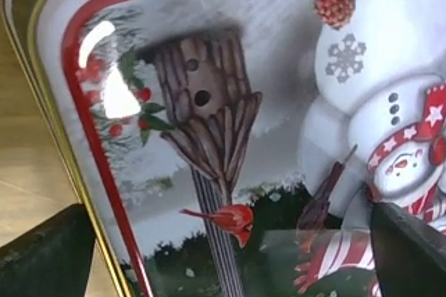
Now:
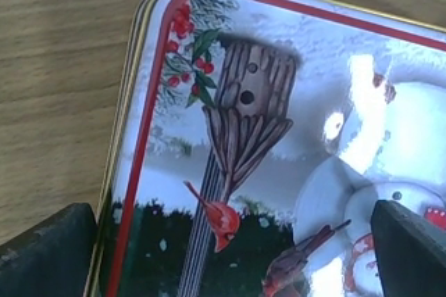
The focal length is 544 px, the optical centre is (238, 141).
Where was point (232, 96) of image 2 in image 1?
moved
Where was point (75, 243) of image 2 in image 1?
on the gripper
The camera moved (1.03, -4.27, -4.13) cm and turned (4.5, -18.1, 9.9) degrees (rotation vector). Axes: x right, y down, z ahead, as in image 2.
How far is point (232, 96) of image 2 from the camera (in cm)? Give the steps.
Match in image 1: it moved, so can't triangulate
Depth by eye: about 13.6 cm
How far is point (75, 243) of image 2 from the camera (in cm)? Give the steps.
Match in image 1: it moves with the camera, so can't triangulate
Depth by eye: about 13.4 cm
